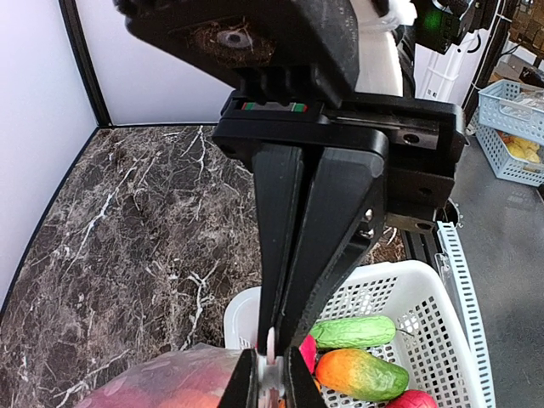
**I'd like the distance from the camera to point x=177, y=254. Answer in millimetres. Roughly is fine. Write numbers in words.**
Four hundred fifty-three millimetres

**Please tell me whether point x=381, y=61 or point x=63, y=223 is farther from the camera.**
Point x=63, y=223

**Now find how far point x=75, y=285 is from point x=381, y=61. Answer in millimetres. Roughly is fine. Write numbers in words.**
Five hundred fourteen millimetres

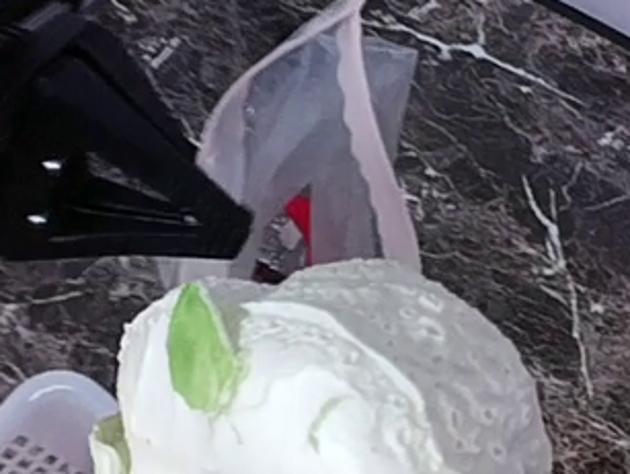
**I'd like the distance from the camera to point x=159, y=228. Answer in millimetres. Roughly is fine. Write numbers in words.**
Two hundred fifteen millimetres

**Please tell me whether point x=329, y=433 or point x=559, y=60 is farther from the camera.**
Point x=559, y=60

**Now find how far point x=159, y=228 is from point x=177, y=339. Answer in millimetres. Roughly is fine. Write numbers in words.**
One hundred twenty-two millimetres

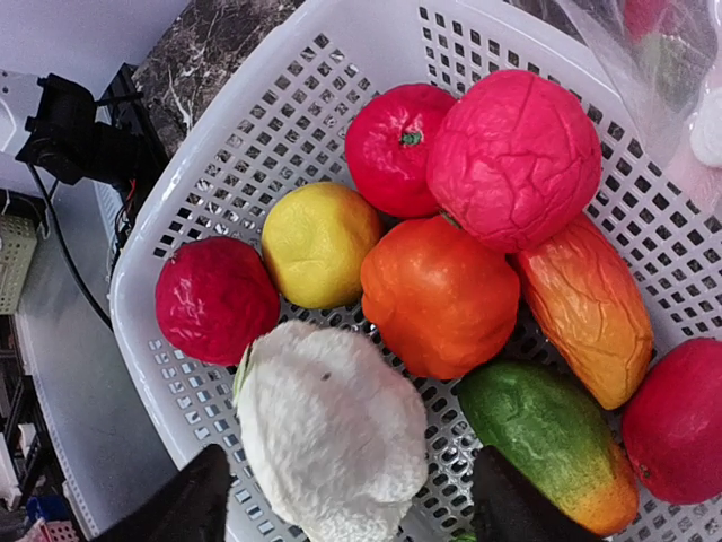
**I'd like the distance from the camera to point x=463, y=503. Answer in millimetres. Roughly is fine. Write numbers in words.**
Two hundred three millimetres

**Please tell me whether point x=140, y=410 or point x=413, y=279 is farther from the camera.**
Point x=140, y=410

**Now find how far point x=140, y=410 is from point x=295, y=261. Answer in millimetres. Roughly is fine. Write numbers in words.**
Two hundred eighty-five millimetres

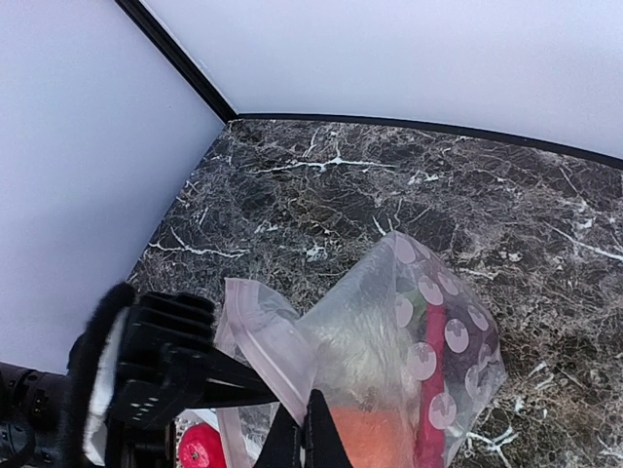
**I'd like the distance from the camera to point x=338, y=166. Answer in millimetres. Roughly is fine. Write numbers in words.**
Five hundred twenty millimetres

**Please tell me whether point x=107, y=39 or point x=476, y=292 is farther from the camera.**
Point x=107, y=39

**Now find how far point x=338, y=166 is from point x=556, y=451. Answer in millimetres. Roughly is fine. Write numbers in words.**
Four hundred eighty-five millimetres

